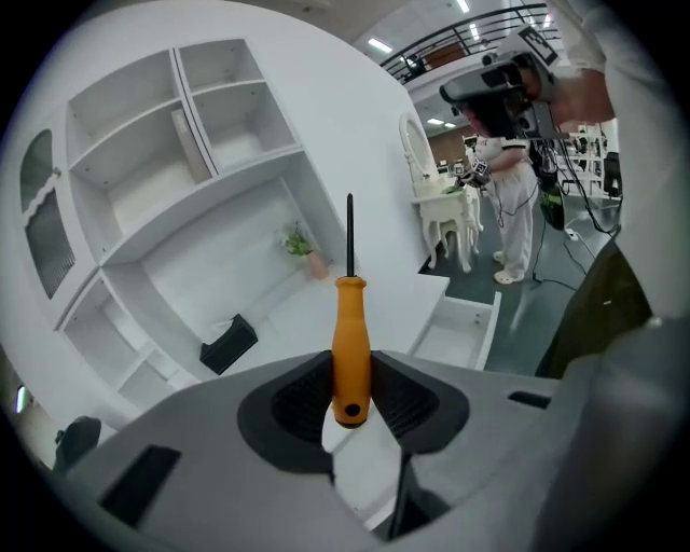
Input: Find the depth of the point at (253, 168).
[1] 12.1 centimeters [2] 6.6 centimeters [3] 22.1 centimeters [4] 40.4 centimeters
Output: [4] 40.4 centimeters
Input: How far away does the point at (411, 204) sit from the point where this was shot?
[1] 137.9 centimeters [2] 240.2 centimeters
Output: [1] 137.9 centimeters
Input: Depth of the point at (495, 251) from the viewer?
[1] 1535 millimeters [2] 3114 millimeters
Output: [1] 1535 millimeters
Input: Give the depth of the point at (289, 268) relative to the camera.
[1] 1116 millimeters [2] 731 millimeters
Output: [2] 731 millimeters
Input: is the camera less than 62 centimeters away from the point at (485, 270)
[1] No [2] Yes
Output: [1] No
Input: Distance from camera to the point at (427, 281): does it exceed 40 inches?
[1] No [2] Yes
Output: [1] No
